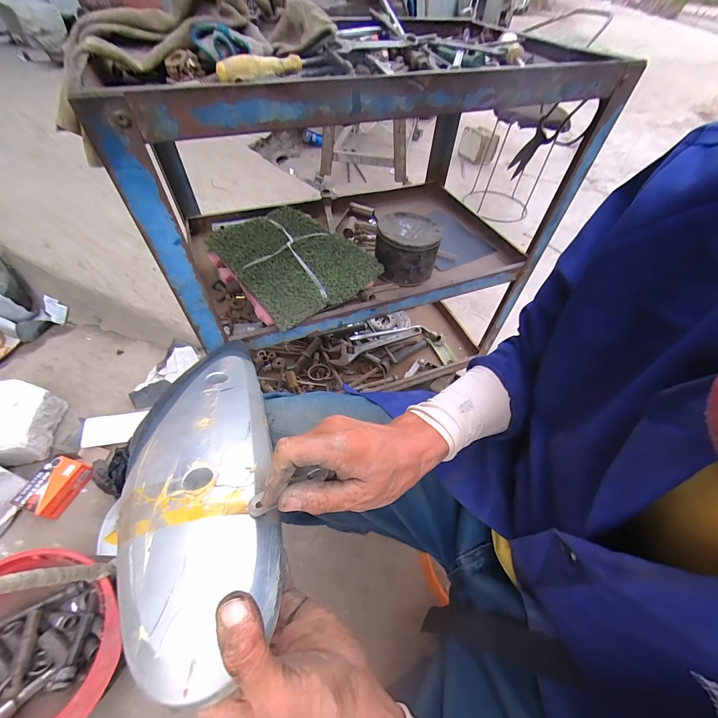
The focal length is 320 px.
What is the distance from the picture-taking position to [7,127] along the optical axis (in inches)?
49.87

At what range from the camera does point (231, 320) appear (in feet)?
1.845

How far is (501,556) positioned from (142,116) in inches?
22.15

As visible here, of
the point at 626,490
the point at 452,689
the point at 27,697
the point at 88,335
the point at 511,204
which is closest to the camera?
the point at 626,490

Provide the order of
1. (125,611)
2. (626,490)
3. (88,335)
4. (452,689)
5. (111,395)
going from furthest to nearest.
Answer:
(88,335) > (111,395) > (452,689) > (125,611) > (626,490)

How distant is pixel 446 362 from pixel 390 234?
0.444 metres

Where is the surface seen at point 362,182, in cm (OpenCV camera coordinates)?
(2.2, -114.6, 206.6)

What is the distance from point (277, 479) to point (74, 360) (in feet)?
3.588

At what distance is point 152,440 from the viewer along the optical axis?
29.6 centimetres

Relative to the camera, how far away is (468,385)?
1.177 ft

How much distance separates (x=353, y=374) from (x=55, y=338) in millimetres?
975

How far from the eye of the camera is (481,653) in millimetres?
326

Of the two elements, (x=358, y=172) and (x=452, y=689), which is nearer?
(x=452, y=689)

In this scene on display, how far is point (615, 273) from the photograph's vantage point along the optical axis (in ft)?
0.758

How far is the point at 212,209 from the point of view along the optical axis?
1.365m

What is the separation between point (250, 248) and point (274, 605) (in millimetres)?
556

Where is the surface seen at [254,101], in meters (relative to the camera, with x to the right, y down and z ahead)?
(-0.093, -0.230, 0.284)

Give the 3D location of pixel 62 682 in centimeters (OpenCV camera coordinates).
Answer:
(-44.3, 48.3, 47.5)

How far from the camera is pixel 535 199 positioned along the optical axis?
2.009 metres

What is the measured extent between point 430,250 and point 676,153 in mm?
410

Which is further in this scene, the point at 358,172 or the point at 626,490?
the point at 358,172

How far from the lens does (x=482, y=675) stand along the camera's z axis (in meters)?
0.313

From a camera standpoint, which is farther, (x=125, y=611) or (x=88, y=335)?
(x=88, y=335)
